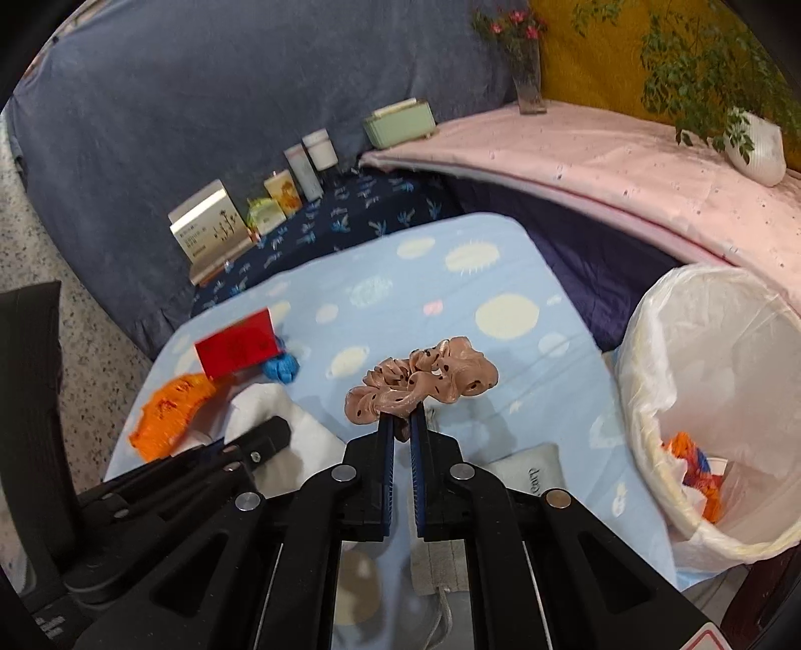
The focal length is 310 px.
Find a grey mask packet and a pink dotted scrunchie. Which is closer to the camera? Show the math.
Grey mask packet: pixel (530, 474), depth ≈ 16.0 cm
Pink dotted scrunchie: pixel (426, 382), depth ≈ 12.8 cm
Comparison: 12.8 < 16.0
Closer to the camera: pink dotted scrunchie
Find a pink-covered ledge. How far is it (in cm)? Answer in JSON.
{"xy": [625, 169], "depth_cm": 31.8}
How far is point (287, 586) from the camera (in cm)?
4.0
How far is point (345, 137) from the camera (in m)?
0.842
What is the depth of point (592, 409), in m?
0.170
